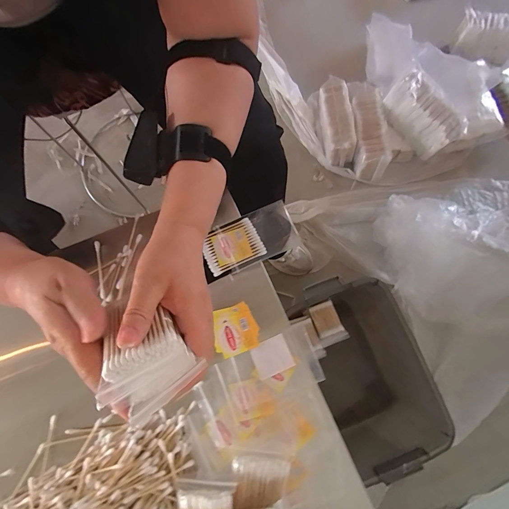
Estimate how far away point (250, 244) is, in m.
0.37
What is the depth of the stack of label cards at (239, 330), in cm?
35.1
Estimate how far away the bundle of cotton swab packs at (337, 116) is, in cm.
86.1
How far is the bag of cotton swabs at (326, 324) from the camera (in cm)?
69.0
